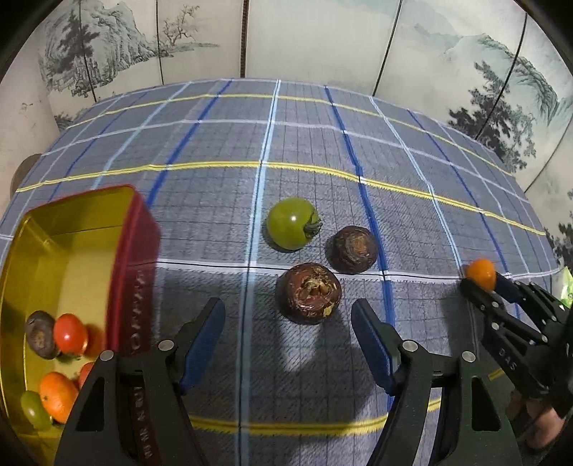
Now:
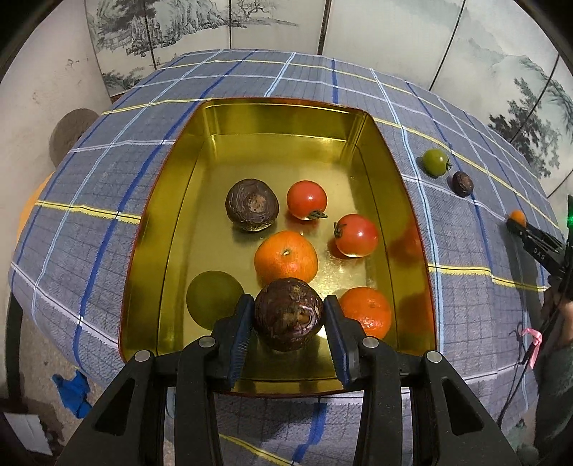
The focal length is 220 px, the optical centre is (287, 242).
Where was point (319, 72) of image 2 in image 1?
[194, 105]
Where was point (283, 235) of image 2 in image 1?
[45, 377]
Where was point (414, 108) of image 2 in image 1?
[315, 121]
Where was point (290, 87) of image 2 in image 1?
[141, 141]
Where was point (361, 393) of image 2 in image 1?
out of view
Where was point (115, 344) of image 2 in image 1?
out of view
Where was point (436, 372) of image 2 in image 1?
on the gripper
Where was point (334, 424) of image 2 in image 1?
out of view
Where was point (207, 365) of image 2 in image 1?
on the gripper
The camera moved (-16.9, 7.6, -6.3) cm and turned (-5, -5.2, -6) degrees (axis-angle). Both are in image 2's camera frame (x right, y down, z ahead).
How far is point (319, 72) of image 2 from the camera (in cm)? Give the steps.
Same point in image 1: (194, 105)
Lens distortion: too large to triangulate
Depth ~ 34.6 cm
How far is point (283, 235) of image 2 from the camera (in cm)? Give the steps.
Same point in image 1: (45, 377)
Lens distortion: too large to triangulate
Depth ~ 13.8 cm
